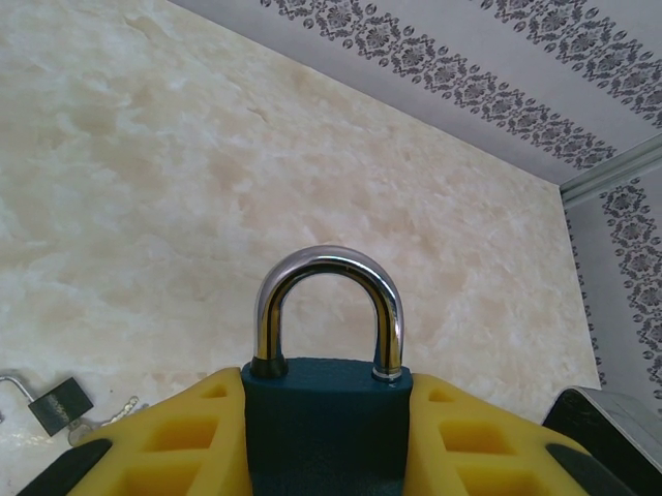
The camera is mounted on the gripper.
Seen from the camera, the spot at (354, 410) lies at a depth of 8.0 cm.
From where the picture was taken, the pebbled teal padlock at (326, 429) is about 8.0 cm away.
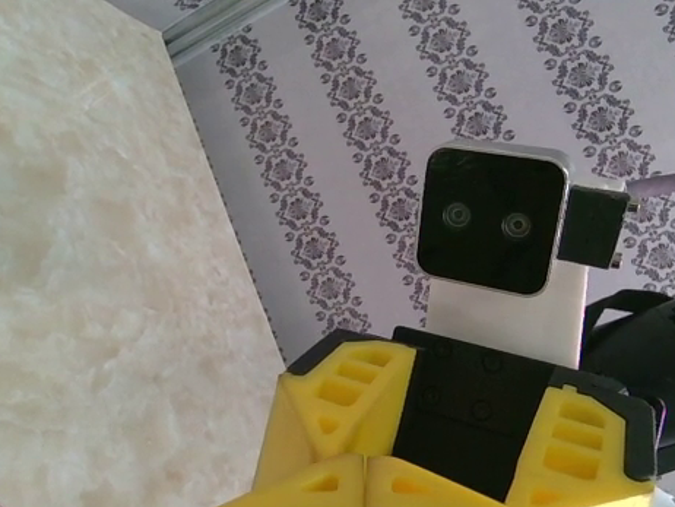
Seen from the camera, the spot at (88, 393) lies at a depth of 43.0 cm.
From where the picture was taken, the spot at (368, 176) is about 77.6 cm away.
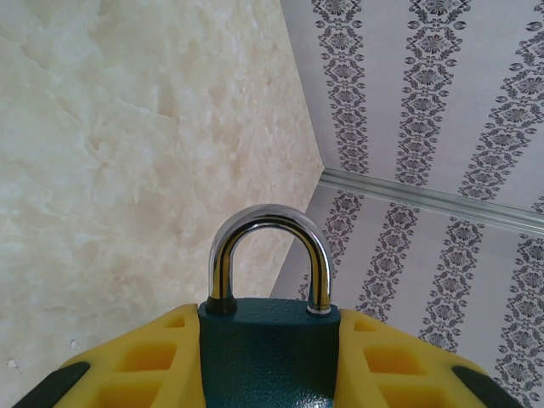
Seen from the camera, the chrome shackle at (267, 256) lies at a depth of 65.7 cm.
From where the picture was taken, the teal padlock at (267, 358) is about 8.2 cm away.
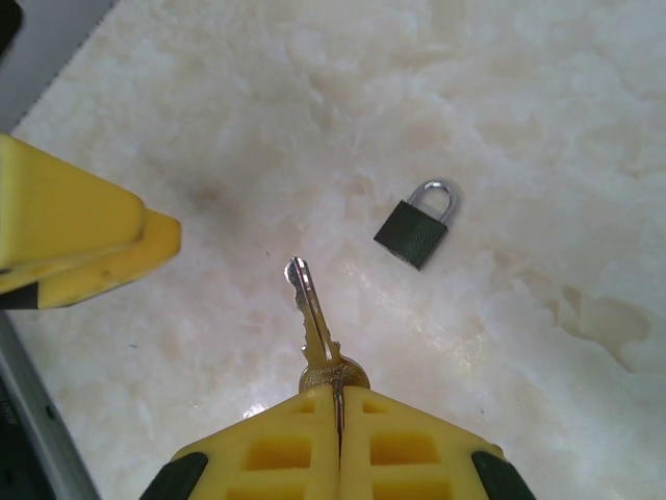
Seen from the camera, the key at (312, 318) lies at a depth of 9.6 cm.
From where the picture was taken, the spot at (495, 360) is about 20.4 cm away.
